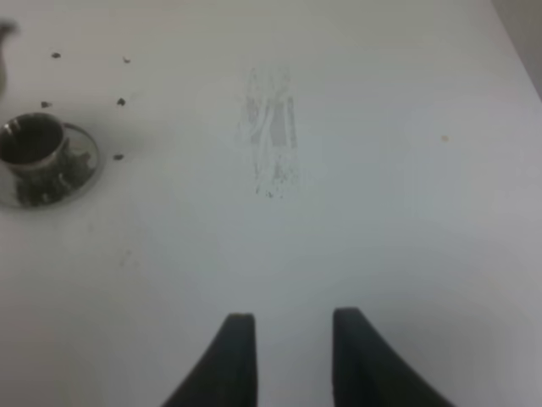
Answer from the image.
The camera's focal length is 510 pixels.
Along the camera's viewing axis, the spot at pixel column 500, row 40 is 546 millimetres out.
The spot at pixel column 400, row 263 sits 391 millimetres from the camera.
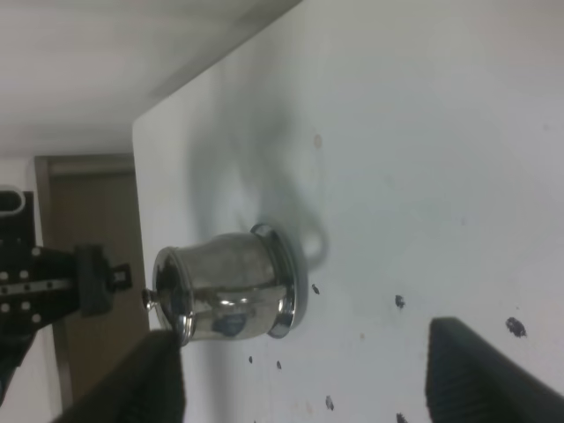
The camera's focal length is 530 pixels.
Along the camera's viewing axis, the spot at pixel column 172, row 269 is 407 millimetres out.
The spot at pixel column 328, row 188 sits 393 millimetres from the camera.
